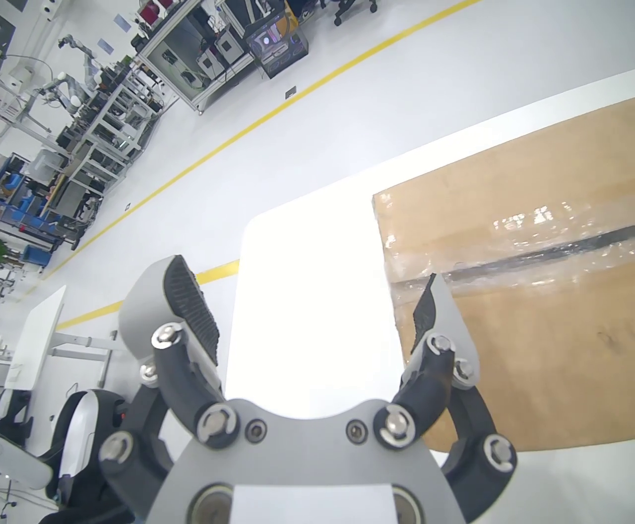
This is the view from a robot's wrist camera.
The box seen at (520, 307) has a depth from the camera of 0.167 m.
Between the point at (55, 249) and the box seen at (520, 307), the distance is 7.064 m.
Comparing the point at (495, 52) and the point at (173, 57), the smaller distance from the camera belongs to the point at (495, 52).
